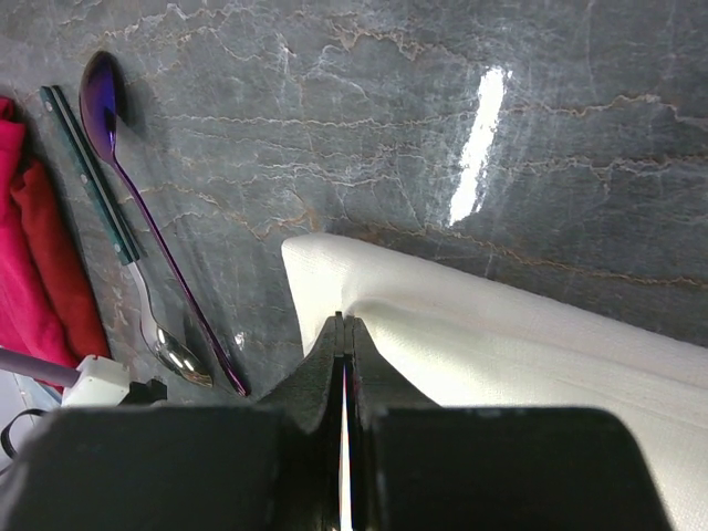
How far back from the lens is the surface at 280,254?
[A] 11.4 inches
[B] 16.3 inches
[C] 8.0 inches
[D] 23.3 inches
C
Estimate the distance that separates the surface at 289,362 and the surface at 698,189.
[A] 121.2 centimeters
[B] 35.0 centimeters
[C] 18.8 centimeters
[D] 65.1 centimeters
C
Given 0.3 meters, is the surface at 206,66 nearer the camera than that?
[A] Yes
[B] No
A
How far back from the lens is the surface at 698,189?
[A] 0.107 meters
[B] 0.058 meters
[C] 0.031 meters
A
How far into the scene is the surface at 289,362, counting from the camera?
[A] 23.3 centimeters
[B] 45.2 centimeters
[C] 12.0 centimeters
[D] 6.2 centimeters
A
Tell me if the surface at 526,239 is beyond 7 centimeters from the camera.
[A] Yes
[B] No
A
